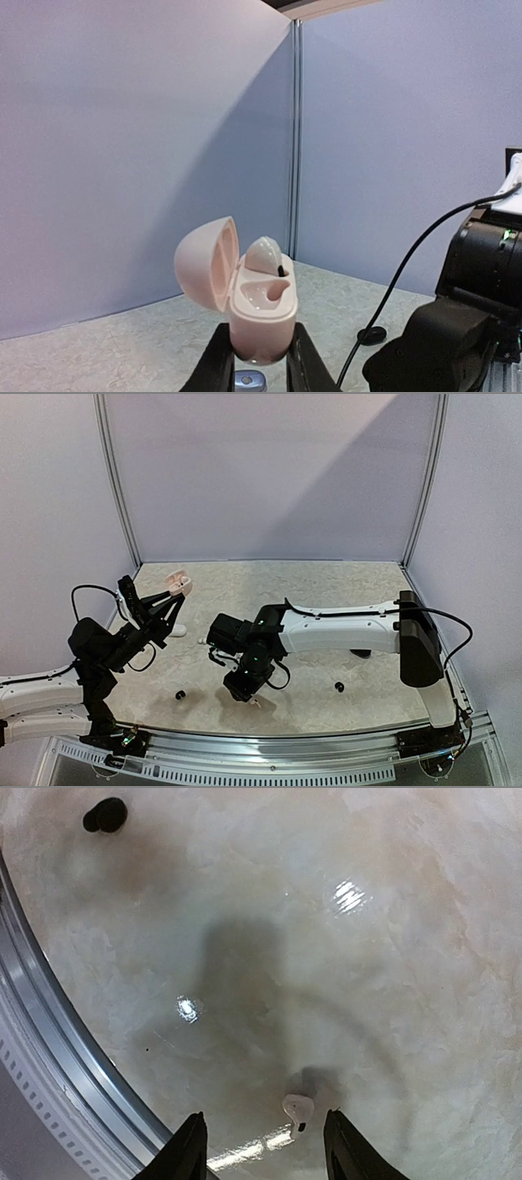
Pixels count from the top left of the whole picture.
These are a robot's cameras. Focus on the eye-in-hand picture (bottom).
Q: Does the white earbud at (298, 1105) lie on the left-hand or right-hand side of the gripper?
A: Right
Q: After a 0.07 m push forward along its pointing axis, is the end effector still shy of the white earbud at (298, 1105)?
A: No
